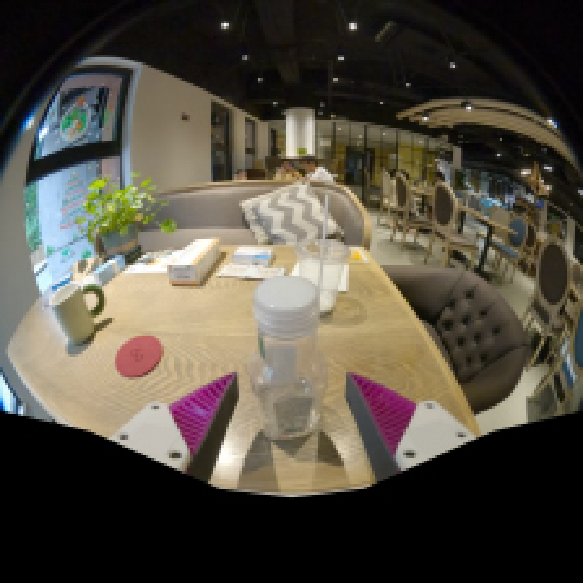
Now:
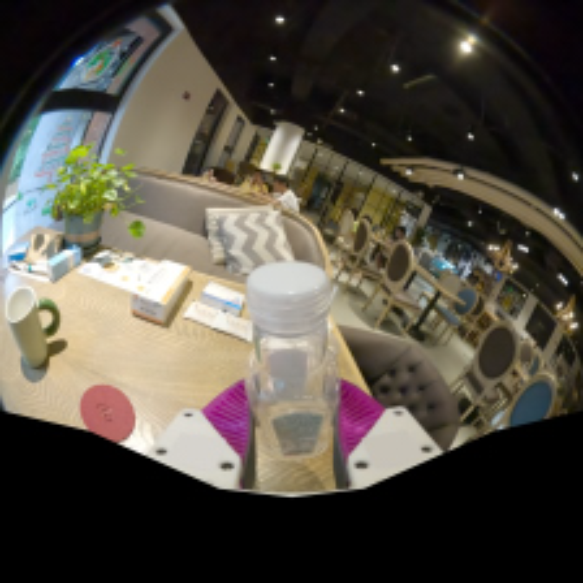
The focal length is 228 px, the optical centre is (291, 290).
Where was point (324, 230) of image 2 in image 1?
[369, 197]
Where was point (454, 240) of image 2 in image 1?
[493, 176]
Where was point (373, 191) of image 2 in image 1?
[401, 147]
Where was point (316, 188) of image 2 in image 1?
[351, 162]
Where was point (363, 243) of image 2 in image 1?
[405, 197]
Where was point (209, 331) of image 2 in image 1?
[240, 281]
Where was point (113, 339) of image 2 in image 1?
[153, 305]
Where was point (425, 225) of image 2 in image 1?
[461, 167]
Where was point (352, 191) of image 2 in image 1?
[384, 153]
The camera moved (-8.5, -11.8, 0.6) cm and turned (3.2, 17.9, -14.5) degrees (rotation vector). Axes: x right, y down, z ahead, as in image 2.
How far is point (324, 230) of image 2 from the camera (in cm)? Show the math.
Same point in image 1: (369, 197)
Lens distortion: too large to triangulate
Depth ≈ 587.0 cm
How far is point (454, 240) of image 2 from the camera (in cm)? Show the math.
Same point in image 1: (493, 176)
Lens distortion: too large to triangulate
Depth ≈ 541.9 cm
